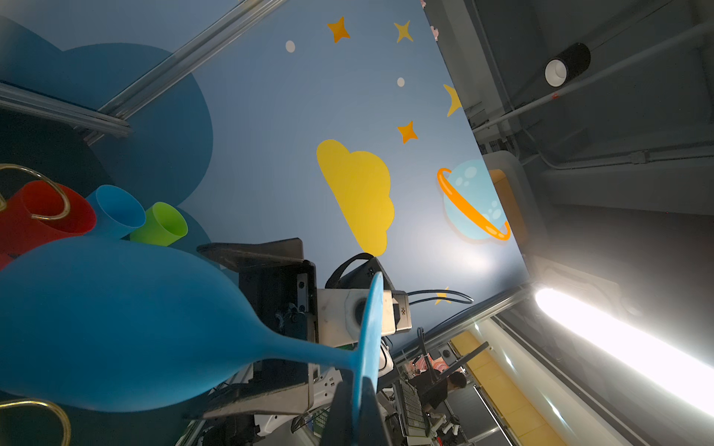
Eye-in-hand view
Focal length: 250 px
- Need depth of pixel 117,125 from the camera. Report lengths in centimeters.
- 66.1 centimeters
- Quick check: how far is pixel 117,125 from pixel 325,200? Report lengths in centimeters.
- 57.2 centimeters
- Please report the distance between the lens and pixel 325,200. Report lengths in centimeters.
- 75.1 centimeters
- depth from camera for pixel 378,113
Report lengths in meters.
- 0.703 meters
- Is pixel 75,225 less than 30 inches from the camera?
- yes
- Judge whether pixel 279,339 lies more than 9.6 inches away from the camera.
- no
